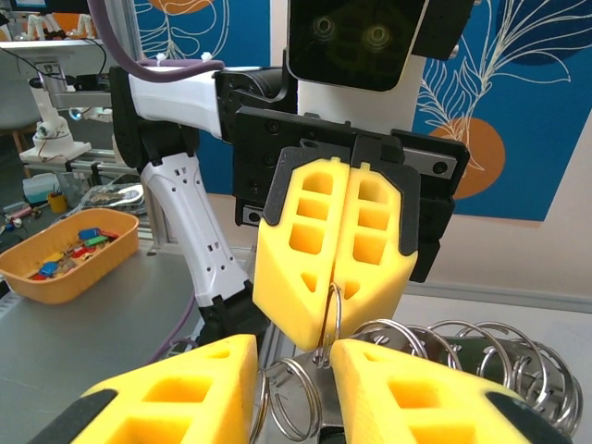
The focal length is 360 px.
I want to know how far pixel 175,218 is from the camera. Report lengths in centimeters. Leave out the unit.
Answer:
45.5
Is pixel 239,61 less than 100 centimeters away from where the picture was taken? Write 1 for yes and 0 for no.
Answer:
1
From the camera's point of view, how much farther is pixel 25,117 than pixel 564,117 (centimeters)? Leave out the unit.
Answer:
212.9
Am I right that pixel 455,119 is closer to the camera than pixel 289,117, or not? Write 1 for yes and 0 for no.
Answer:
0
